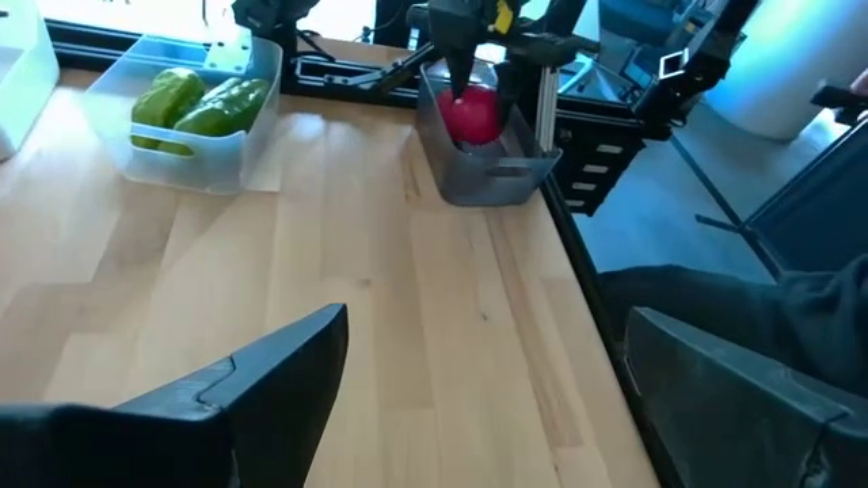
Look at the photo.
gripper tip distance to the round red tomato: 0.439 m.
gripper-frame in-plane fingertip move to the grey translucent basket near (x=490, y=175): 0.048 m to the right, then 0.037 m down.
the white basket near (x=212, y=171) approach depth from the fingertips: 0.330 m.
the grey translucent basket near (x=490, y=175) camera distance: 0.498 m.
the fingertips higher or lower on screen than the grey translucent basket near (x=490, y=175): Lower.
